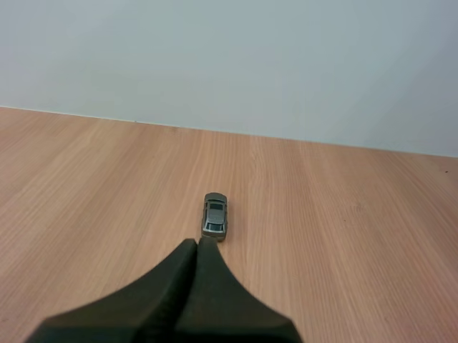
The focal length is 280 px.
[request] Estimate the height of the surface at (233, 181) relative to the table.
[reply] 0.000 meters
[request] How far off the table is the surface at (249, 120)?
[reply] 0.026 meters
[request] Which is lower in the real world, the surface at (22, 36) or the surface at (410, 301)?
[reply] the surface at (410, 301)
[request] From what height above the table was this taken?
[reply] 0.224 meters
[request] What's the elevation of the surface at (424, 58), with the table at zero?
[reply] 0.154 meters
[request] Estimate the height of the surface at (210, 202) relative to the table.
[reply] 0.021 meters
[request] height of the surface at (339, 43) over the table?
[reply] 0.160 meters
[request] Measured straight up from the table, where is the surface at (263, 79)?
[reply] 0.097 meters
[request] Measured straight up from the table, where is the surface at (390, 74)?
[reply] 0.127 meters
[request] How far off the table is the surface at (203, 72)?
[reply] 0.097 meters
